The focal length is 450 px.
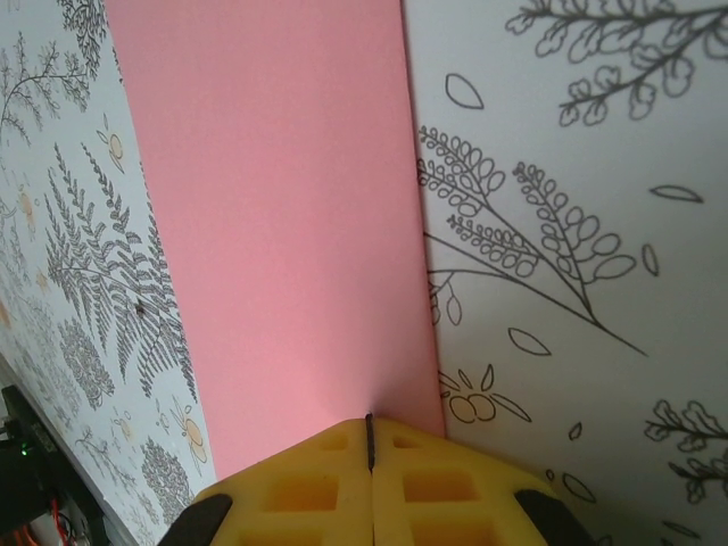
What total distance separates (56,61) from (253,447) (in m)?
0.144

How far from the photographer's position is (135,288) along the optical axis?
15.7cm

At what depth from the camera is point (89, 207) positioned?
16.6 cm

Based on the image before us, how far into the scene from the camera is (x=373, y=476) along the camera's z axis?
0.220 ft

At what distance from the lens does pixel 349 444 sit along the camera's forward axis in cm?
7.9

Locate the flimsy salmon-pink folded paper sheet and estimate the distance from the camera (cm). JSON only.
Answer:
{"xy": [273, 205], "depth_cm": 9.2}

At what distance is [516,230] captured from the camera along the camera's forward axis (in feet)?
0.204

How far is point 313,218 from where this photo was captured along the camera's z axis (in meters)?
0.085

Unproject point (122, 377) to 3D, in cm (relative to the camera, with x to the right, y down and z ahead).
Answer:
(-10.9, 4.7, 19.6)

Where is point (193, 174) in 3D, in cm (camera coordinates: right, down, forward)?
(-4.3, -2.4, 11.0)

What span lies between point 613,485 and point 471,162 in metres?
0.051

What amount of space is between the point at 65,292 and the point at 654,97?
0.828 ft

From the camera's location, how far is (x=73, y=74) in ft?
0.470

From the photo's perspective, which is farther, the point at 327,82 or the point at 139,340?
the point at 139,340

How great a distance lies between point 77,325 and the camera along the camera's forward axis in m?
0.221

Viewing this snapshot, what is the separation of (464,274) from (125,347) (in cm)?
16.4

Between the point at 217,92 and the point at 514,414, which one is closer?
the point at 514,414

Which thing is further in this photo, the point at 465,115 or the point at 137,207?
the point at 137,207
